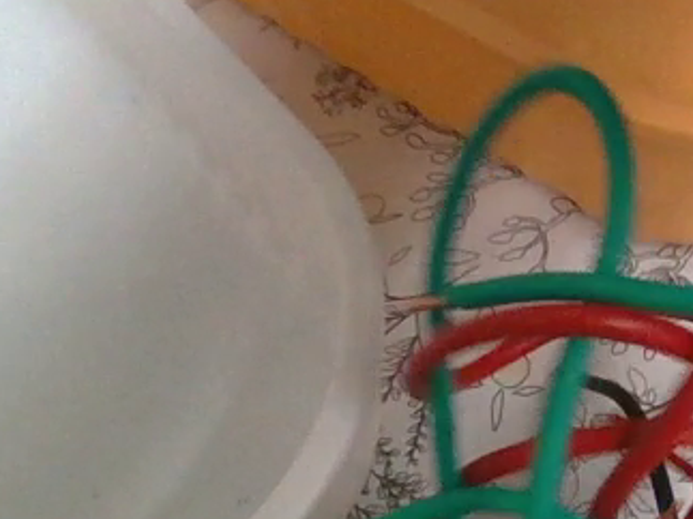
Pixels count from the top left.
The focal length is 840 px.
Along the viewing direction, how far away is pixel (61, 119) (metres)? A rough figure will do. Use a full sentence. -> The distance between the camera and pixel (61, 119) comes out to 0.24 meters.
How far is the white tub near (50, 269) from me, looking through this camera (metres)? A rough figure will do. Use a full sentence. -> In camera coordinates, the white tub near (50, 269) has a depth of 0.22 meters.
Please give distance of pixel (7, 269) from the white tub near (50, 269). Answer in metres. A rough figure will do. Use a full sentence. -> From pixel (7, 269) to the white tub near (50, 269) it is 0.01 meters.
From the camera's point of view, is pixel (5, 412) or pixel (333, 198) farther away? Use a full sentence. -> Given pixel (333, 198) and pixel (5, 412), the farther one from the lens is pixel (5, 412).
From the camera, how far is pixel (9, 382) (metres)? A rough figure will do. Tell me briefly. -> The distance between the lens and pixel (9, 382) is 0.21 meters.
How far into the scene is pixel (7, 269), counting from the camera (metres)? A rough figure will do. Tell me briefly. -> The distance between the lens and pixel (7, 269) is 0.22 meters.
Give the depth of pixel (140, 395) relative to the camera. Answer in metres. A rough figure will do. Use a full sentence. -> In this image, the depth of pixel (140, 395) is roughly 0.20 meters.
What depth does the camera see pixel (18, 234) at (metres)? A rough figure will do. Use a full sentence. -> In this image, the depth of pixel (18, 234) is roughly 0.22 meters.
